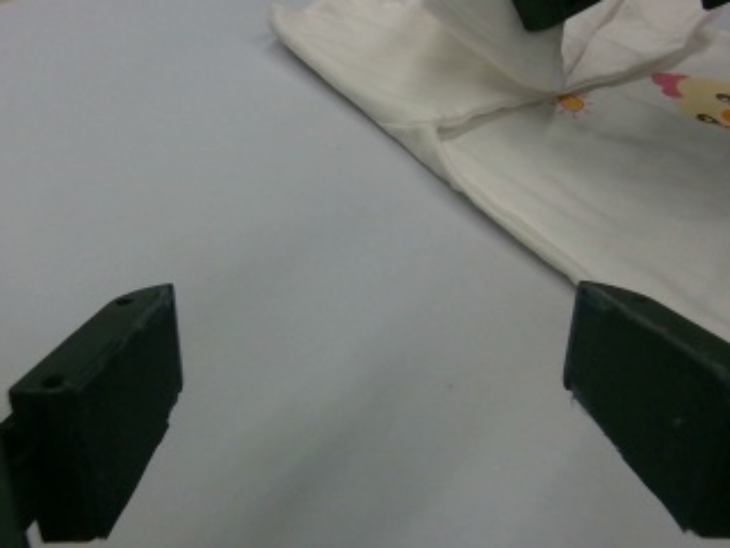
In the comparison between the spot at pixel x=65, y=332 and the spot at pixel x=131, y=30, the closer to the camera is the spot at pixel x=65, y=332.
In the comparison between the spot at pixel x=603, y=83 and the shirt at x=582, y=181, the closer to the camera is the shirt at x=582, y=181.
In the comparison between the spot at pixel x=74, y=316 and the spot at pixel x=231, y=71, the closer to the camera is the spot at pixel x=74, y=316.
distance from the shirt at x=582, y=181 to the spot at pixel x=231, y=71 is roughly 19.9 centimetres
The actual distance between the spot at pixel x=131, y=30 and the spot at pixel x=39, y=55 is close to 5.5 centimetres.
From where the picture was taken, the spot at pixel x=607, y=129 is about 27.7 centimetres away.
distance from the spot at pixel x=65, y=332 to the spot at pixel x=603, y=83 is roughly 31.6 centimetres
In camera coordinates, the spot at pixel x=39, y=55 has a depth of 27.1 centimetres.
